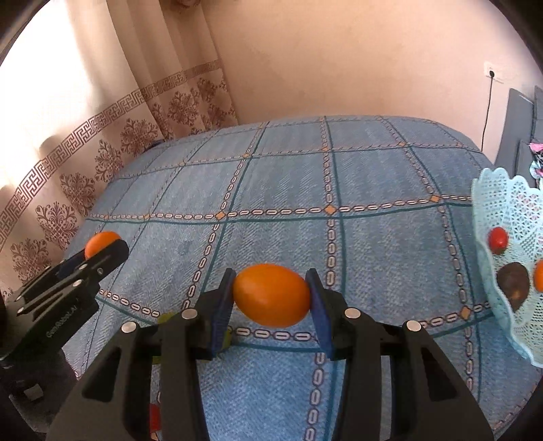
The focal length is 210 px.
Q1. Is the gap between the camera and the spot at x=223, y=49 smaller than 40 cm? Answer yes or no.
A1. No.

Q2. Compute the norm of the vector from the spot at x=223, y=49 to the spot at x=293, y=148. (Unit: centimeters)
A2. About 89.8 cm apart.

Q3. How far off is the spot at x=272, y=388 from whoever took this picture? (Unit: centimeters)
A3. Somewhere near 11.6 cm.

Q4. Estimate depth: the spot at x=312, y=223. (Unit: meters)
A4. That's 0.208 m.

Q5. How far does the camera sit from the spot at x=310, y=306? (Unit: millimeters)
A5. It's 103 mm away.

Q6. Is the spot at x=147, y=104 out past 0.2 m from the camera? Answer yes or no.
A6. Yes.

